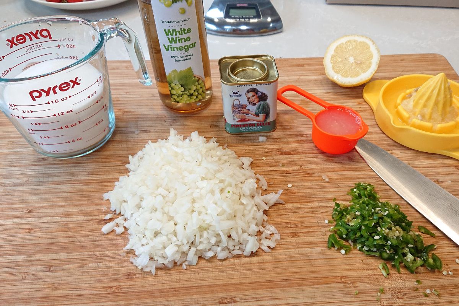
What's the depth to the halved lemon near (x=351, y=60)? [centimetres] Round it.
Around 57 cm.
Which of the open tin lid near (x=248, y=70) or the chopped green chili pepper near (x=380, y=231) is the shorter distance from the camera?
The chopped green chili pepper.
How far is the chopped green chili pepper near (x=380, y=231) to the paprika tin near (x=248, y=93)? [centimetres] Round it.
Around 18 cm.
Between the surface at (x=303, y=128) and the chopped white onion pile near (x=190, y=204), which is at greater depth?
The surface at (x=303, y=128).
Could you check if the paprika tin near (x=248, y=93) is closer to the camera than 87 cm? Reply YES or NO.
YES.
